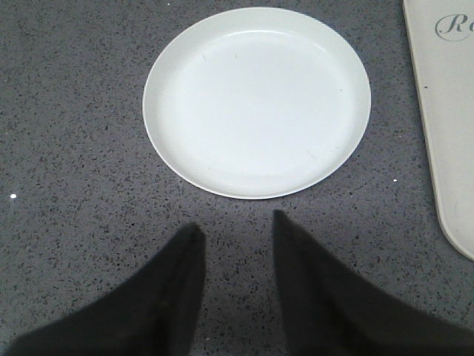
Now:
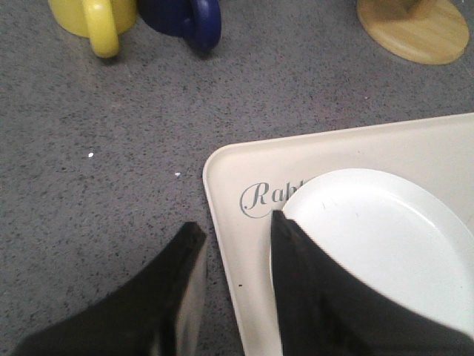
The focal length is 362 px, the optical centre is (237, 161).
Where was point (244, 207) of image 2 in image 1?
[439, 31]
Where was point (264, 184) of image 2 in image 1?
[462, 15]
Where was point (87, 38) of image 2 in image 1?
out of view
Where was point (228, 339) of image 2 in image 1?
[410, 122]
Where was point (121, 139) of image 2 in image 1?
out of view
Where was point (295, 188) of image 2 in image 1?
out of view
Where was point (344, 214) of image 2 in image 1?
out of view
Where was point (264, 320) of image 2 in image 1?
[446, 115]
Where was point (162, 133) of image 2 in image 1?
out of view
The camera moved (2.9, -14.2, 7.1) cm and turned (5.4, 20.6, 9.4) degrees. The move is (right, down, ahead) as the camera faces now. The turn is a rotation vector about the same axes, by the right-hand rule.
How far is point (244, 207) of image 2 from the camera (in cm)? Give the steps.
Match in image 1: (439, 31)
Lens distortion: small
Without the rotation = (439, 31) rotated by (-5.4, -20.6, -9.4) degrees = (271, 63)
Disparity in y = 63 - 207 = -144 px
Pixels from centre = 63 - 161 = -98 px
Depth = (focal length × move down - pixels from centre × move ahead) / disparity = (362 × (-14.2) - (-98) × 7.1) / (-144) = (-5140.4 - (-695.8)) / (-144) = -4444.6 / (-144) = 30.9 cm
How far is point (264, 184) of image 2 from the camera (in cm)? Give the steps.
Match in image 1: (462, 15)
Lens distortion: small
Without the rotation = (462, 15) rotated by (-5.4, -20.6, -9.4) degrees = (286, 49)
Disparity in y = 49 - 184 = -135 px
Pixels from centre = 49 - 161 = -112 px
Depth = (focal length × move down - pixels from centre × move ahead) / disparity = (362 × (-14.2) - (-112) × 7.1) / (-135) = (-5140.4 - (-795.2)) / (-135) = -4345.2 / (-135) = 32.2 cm
